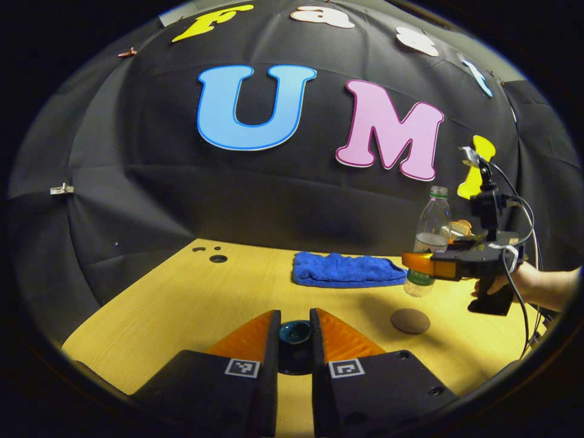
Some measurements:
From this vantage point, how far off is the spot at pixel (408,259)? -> 24.7 cm
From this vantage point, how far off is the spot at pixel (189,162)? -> 49.2 cm
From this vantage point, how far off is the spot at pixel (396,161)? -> 49.4 cm
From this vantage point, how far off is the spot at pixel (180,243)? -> 61.2 cm
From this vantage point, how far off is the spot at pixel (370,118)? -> 45.0 cm
